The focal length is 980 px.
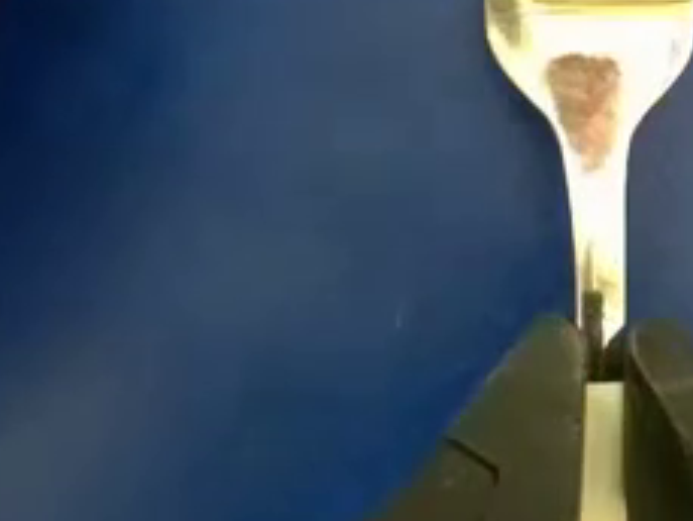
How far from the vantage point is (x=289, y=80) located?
0.117 meters

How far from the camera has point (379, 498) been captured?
4.48 inches

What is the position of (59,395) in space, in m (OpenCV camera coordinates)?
(-0.032, 0.015, 0.123)

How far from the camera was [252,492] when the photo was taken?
11.8cm

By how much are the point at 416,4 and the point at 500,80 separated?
1.3 centimetres

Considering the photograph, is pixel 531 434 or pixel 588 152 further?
pixel 588 152

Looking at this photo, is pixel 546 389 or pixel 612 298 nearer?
pixel 546 389

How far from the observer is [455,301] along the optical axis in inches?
4.42

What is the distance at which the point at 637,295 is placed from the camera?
0.109 metres

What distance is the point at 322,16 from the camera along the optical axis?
0.382 ft

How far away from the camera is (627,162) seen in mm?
109

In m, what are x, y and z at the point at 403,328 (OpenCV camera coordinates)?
(0.007, 0.008, 0.114)

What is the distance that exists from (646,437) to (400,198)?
0.144ft

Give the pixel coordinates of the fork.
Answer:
(594,1)

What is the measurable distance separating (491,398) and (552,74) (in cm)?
4.0

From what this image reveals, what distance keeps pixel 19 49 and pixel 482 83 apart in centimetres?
5.6

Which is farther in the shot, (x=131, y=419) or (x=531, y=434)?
(x=131, y=419)

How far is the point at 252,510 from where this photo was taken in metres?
0.118
